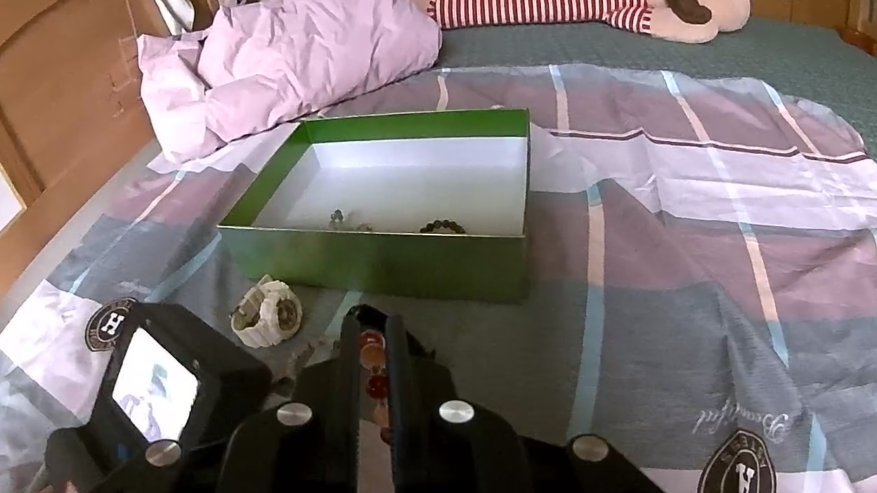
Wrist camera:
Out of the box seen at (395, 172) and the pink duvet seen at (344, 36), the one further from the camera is the pink duvet.
